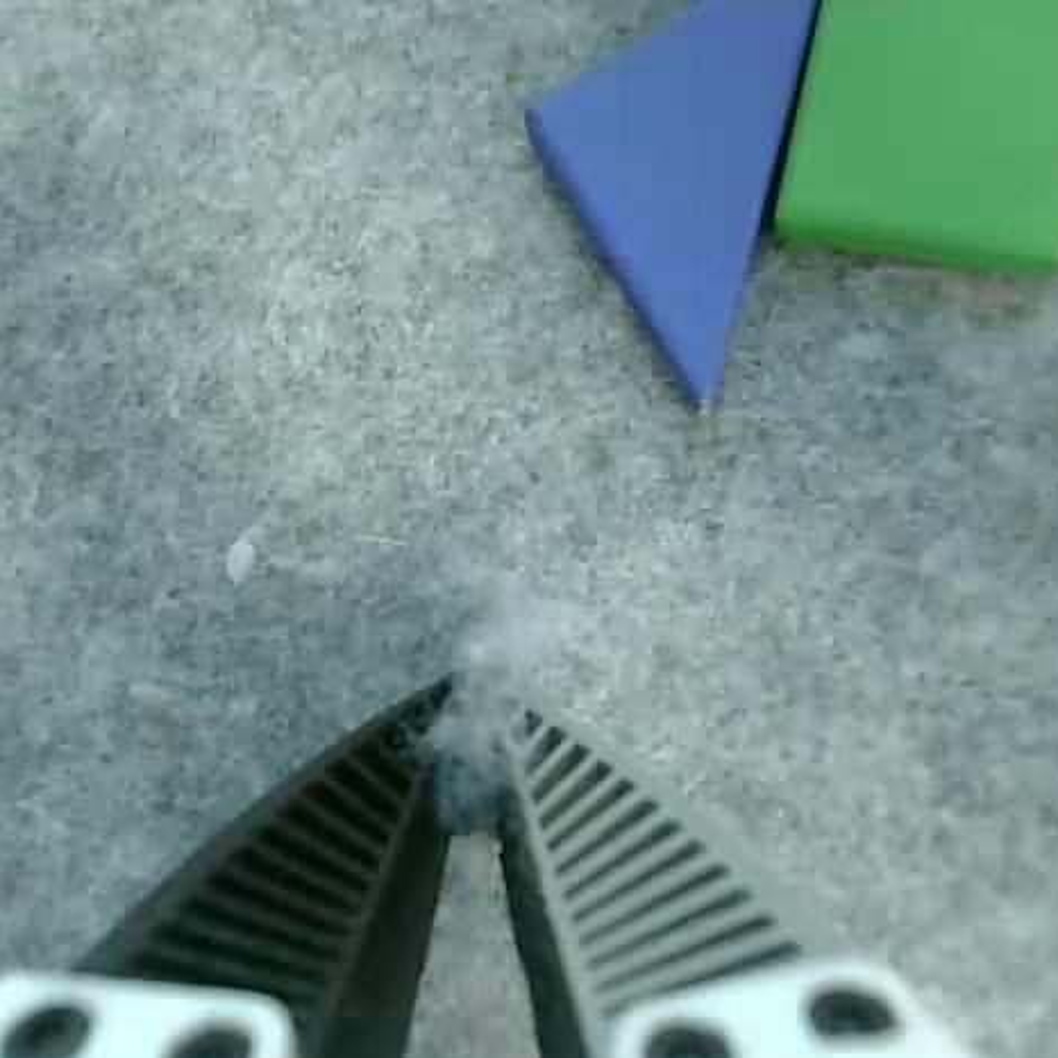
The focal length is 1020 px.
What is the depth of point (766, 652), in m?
0.132
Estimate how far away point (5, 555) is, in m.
0.155
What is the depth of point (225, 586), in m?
0.148
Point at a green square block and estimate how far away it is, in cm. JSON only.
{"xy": [947, 112], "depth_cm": 12.8}
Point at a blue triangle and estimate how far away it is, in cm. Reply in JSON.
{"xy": [659, 141], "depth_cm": 13.5}
